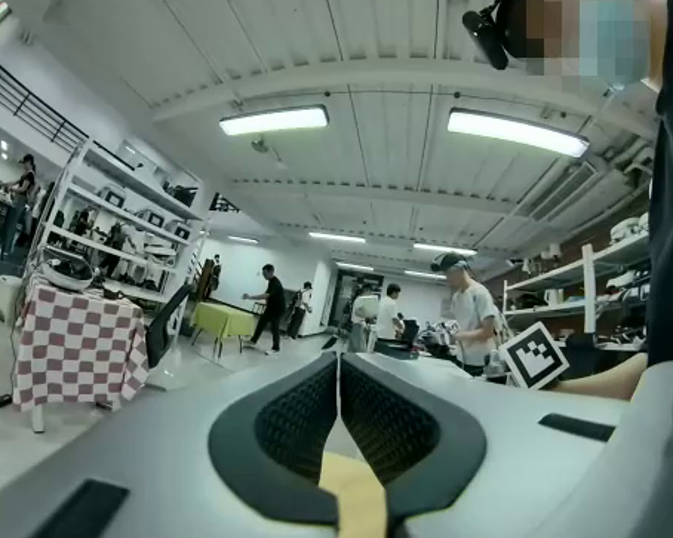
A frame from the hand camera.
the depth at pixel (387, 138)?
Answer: About 225.6 centimeters
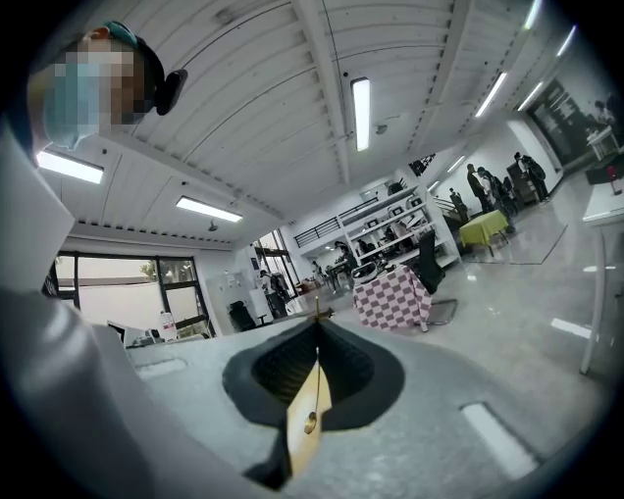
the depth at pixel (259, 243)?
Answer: About 540.5 centimeters
